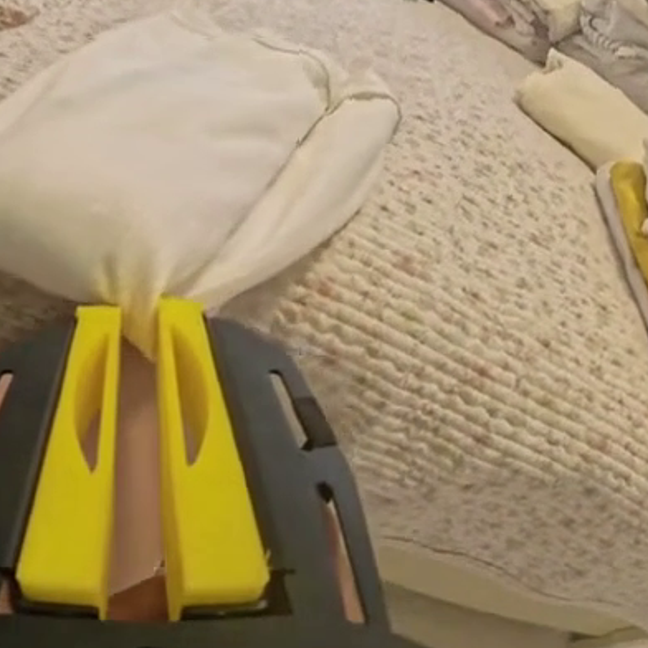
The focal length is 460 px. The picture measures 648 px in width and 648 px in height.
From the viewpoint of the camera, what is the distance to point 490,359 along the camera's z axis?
1.030ft

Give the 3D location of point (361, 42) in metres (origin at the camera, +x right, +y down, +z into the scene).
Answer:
(0.079, -0.392, 0.609)

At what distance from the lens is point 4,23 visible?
363 millimetres

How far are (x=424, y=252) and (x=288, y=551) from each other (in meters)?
0.284

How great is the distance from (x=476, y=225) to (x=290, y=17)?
0.450 metres

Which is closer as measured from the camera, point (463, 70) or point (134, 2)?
point (134, 2)

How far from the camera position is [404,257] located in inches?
12.55

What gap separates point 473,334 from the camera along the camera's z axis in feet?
1.034

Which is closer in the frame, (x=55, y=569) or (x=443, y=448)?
(x=55, y=569)

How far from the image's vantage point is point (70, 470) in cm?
6.6

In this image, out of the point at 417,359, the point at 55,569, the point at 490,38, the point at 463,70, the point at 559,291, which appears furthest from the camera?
the point at 490,38

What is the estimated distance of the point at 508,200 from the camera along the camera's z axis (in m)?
0.436

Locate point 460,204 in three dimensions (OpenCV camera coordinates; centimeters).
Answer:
(12.0, -9.8, 39.5)

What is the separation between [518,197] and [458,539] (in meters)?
0.314

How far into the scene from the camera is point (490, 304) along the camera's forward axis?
0.332 metres

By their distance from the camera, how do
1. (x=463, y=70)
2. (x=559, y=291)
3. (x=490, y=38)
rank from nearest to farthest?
(x=559, y=291) < (x=463, y=70) < (x=490, y=38)

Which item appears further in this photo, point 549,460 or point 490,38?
point 490,38

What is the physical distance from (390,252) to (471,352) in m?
0.084

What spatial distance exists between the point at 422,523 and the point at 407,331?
17.4 cm

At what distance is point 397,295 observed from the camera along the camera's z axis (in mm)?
304

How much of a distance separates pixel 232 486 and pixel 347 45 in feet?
2.118

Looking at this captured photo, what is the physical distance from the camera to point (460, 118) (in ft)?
1.710

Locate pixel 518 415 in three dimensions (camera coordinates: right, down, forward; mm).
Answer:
(135, 60, 314)
